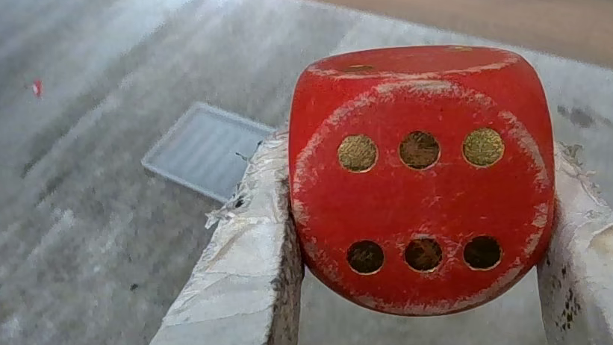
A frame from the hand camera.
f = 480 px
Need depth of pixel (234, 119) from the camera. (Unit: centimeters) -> Approx. 104.9 centimeters
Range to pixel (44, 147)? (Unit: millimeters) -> Approx. 1130 millimeters
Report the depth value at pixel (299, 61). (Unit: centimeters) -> Approx. 109.5 centimeters
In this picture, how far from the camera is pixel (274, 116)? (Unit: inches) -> Approx. 40.3 inches
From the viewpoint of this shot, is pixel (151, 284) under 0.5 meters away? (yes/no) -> No
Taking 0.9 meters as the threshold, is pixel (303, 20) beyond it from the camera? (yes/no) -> Yes
